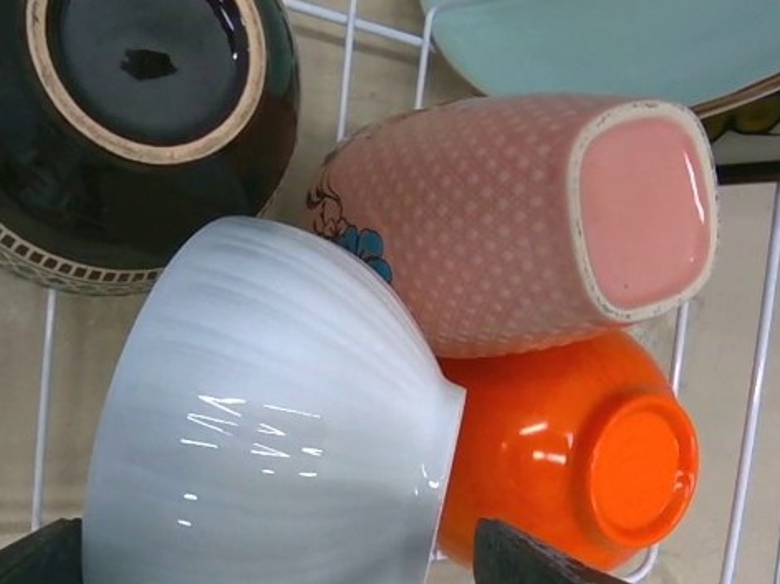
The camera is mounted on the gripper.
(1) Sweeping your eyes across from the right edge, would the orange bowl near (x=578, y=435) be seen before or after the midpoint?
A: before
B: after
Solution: A
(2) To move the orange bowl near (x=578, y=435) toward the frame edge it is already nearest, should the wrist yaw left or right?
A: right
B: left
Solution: B
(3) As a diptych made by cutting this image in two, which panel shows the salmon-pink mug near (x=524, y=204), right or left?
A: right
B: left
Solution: A
